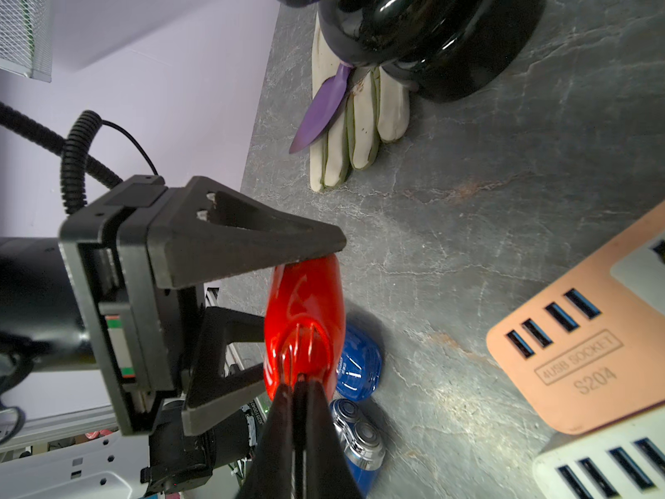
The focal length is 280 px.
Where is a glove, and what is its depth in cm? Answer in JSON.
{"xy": [371, 117], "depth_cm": 26.5}
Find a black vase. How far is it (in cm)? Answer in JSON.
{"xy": [443, 45], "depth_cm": 16.3}
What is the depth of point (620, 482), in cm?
10.9
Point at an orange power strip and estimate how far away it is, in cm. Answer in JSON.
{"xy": [593, 349], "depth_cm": 11.8}
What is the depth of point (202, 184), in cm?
13.6
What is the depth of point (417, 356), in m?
0.215
